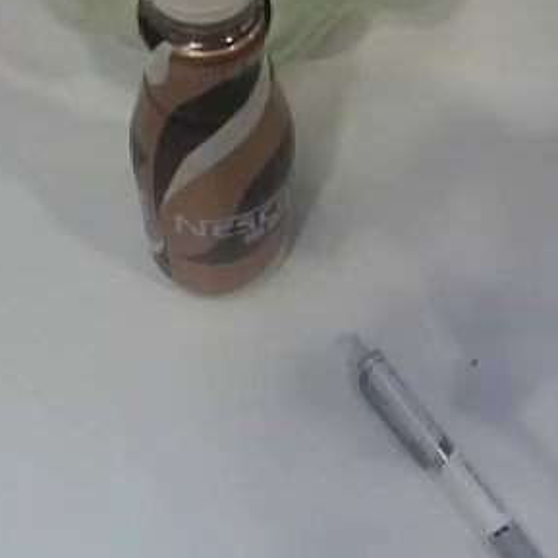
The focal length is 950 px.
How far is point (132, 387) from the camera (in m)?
0.377
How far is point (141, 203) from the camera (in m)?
0.340
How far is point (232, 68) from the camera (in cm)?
26.8
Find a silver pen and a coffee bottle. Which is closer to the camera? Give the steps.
Silver pen: at (470, 495), depth: about 35.6 cm
Coffee bottle: at (209, 151), depth: about 29.5 cm
Comparison: 29.5 < 35.6
Answer: coffee bottle
